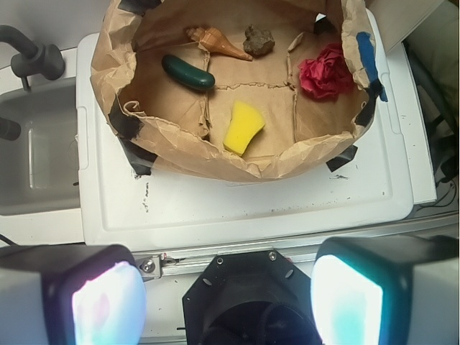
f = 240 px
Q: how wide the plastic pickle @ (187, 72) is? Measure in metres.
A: Approximately 0.025 metres.
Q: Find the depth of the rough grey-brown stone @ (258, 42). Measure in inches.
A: Roughly 10.8 inches.
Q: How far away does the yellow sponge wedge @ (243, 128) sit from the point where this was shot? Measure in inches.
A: The yellow sponge wedge @ (243, 128) sits about 10.2 inches away.
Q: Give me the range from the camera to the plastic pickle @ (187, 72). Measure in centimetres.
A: 27.3 centimetres, roughly.
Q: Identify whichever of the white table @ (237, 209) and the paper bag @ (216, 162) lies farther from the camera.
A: The white table, it's more distant.
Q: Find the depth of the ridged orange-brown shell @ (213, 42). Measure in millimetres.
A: The camera is 281 millimetres from the ridged orange-brown shell @ (213, 42).
